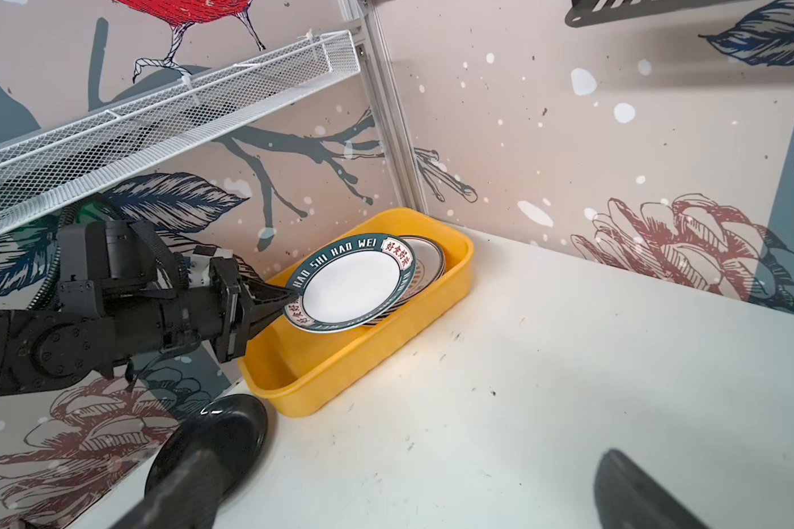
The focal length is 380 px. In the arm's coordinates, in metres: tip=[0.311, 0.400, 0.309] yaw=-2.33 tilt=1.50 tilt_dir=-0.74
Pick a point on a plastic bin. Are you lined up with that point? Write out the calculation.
Plastic bin: pixel (298, 387)
Where the gripper would land if lowered straight down: below the picture
Gap right in the picture ≈ -0.183 m
Gap up in the picture ≈ 0.247 m
Picture right, in the arm's axes = (cos(yaw), sin(yaw)) = (cos(-2.33), sin(-2.33)) = (-0.688, -0.725)
Picture up, in the arm's axes = (-sin(yaw), cos(yaw)) = (0.725, -0.688)
Move = gap right * picture right + gap up * picture up = -0.183 * (-0.688, -0.725) + 0.247 * (0.725, -0.688) = (0.305, -0.037) m
Target = tip + move = (0.311, 0.400) + (0.305, -0.037) = (0.616, 0.363) m
Distance to move = sqrt(0.305^2 + (-0.037)^2) = 0.307 m
Lined up (within 0.02 m)? 0.307 >= 0.02, so no
